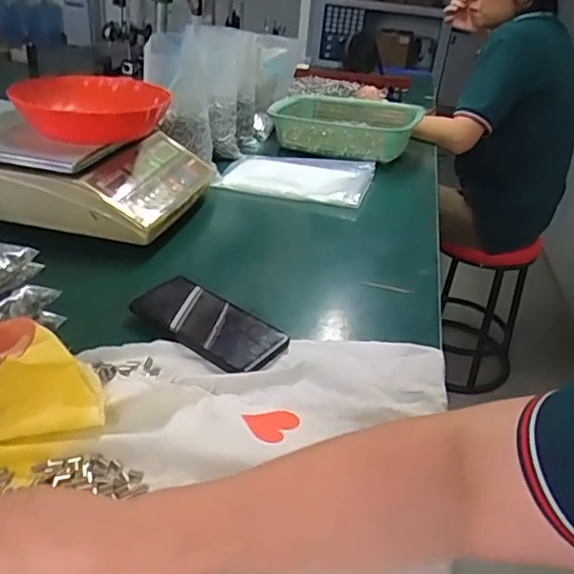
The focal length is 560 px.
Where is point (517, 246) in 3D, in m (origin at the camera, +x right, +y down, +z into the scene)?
(0.630, -0.110, 1.534)

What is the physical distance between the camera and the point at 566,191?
1556 millimetres

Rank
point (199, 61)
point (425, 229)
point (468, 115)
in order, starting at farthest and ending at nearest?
point (468, 115), point (199, 61), point (425, 229)

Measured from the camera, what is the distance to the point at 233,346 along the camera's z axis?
1.799 feet

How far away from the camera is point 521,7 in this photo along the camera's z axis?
1.225m

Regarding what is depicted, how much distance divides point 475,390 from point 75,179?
139.5 centimetres

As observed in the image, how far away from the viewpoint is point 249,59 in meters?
1.134

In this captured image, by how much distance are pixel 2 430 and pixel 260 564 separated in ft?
0.758

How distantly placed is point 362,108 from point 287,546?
108.5 cm

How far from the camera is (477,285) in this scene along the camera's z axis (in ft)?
6.108

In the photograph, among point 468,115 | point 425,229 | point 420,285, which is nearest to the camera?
point 420,285

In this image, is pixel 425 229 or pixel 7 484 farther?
pixel 425 229

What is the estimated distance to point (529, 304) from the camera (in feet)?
6.030

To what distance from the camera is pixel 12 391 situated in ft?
1.380

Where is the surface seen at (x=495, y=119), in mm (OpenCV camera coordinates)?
(466, -373, 1254)

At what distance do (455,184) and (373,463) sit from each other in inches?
49.78

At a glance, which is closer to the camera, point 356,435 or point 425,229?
point 356,435

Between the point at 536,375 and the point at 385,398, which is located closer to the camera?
the point at 385,398

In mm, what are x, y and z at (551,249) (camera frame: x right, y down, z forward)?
(817, -117, 1732)

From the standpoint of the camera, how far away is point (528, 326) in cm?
189.5

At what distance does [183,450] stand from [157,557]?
5.89 inches

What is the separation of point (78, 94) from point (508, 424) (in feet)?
2.531

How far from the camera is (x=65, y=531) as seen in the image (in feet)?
0.930
